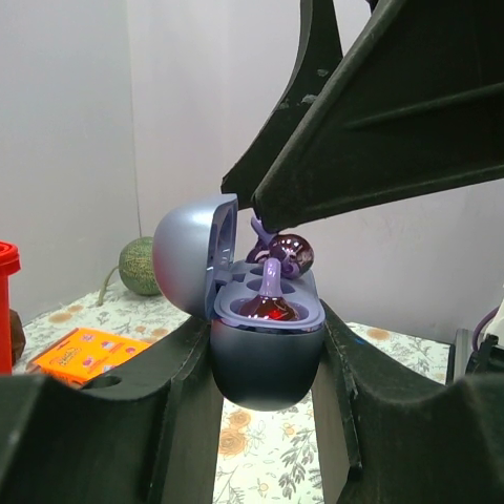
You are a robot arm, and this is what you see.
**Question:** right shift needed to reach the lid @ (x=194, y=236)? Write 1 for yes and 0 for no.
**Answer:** 0

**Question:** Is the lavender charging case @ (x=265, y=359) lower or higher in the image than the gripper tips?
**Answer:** lower

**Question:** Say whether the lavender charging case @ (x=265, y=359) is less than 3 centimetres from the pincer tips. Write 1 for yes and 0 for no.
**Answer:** 0

